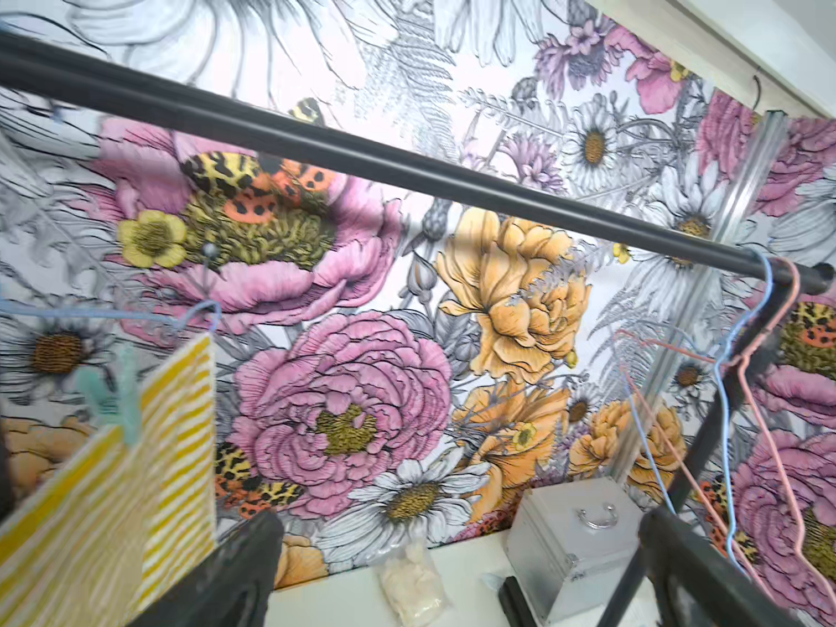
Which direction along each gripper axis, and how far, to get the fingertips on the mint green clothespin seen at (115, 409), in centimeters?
24.2 cm left / 7.8 cm down / 14.1 cm forward
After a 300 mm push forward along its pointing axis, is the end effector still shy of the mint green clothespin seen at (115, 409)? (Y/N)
N
